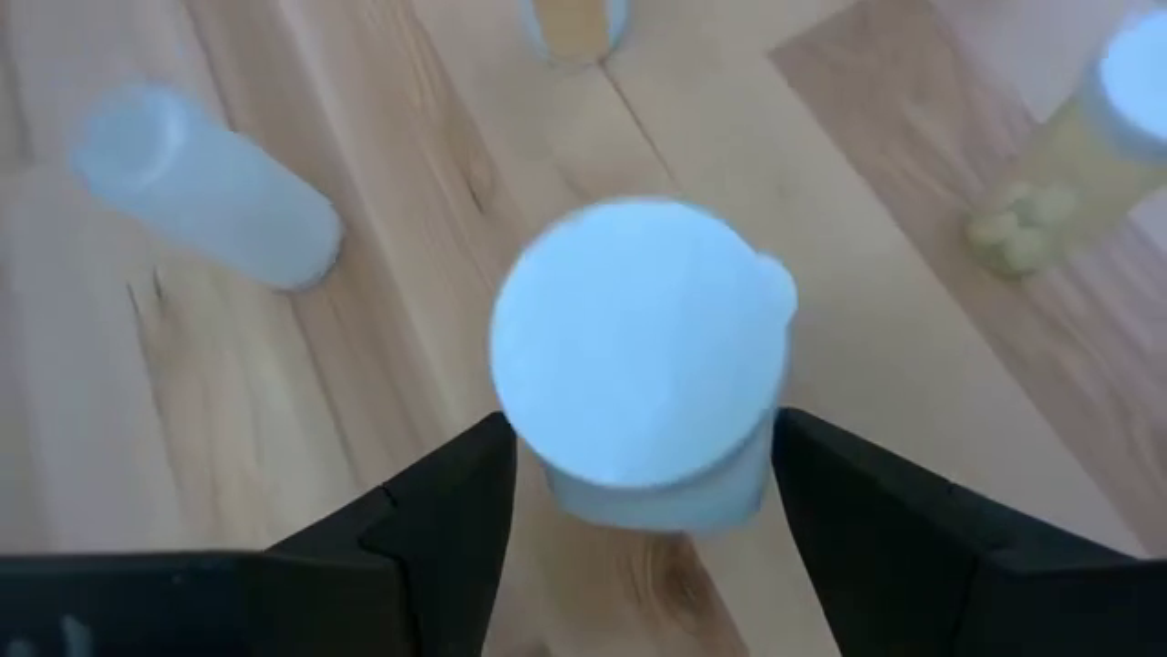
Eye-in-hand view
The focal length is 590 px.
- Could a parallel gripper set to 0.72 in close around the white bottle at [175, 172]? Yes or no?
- no
